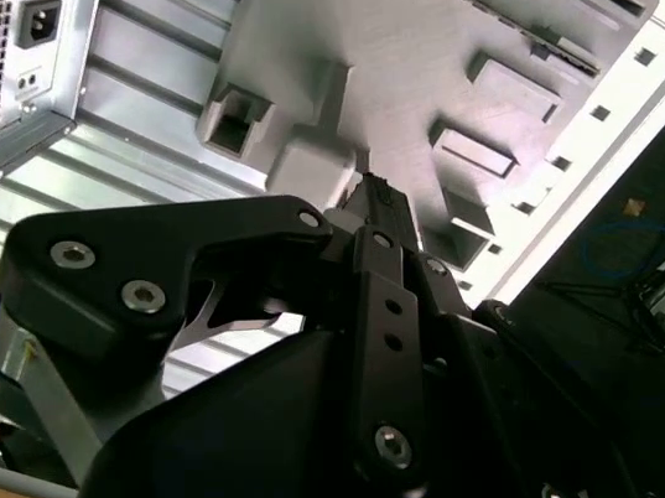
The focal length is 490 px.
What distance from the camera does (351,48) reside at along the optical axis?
29.4cm

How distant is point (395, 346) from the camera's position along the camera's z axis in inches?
3.51

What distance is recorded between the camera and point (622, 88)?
0.302 metres

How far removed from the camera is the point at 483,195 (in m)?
0.342

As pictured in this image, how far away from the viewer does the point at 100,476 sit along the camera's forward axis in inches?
2.18

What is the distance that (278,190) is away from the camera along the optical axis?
195 millimetres

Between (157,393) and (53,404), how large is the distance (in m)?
0.015

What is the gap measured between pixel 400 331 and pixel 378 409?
0.86 inches

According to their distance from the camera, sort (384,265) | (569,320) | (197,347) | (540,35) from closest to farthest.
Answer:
(384,265) → (540,35) → (197,347) → (569,320)

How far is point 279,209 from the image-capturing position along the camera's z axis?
119 millimetres

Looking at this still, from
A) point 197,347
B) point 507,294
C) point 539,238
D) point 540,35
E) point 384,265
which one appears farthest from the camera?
point 197,347

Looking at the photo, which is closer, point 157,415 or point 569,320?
point 157,415

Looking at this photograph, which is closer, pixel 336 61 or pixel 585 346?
pixel 336 61

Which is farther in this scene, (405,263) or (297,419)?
(405,263)

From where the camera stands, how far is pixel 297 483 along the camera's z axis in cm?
6.4

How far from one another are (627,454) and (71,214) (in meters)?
0.109

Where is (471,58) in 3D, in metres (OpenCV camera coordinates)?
(0.084, -0.115, 0.293)

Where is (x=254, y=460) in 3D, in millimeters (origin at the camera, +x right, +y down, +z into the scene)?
(-10, 27, 64)

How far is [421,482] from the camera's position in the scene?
0.064 metres

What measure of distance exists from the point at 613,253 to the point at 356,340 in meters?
1.417

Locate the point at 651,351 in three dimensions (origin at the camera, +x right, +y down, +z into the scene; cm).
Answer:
(74.9, 24.0, 113.0)

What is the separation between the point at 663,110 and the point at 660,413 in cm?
166.4

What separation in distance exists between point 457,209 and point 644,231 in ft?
3.858
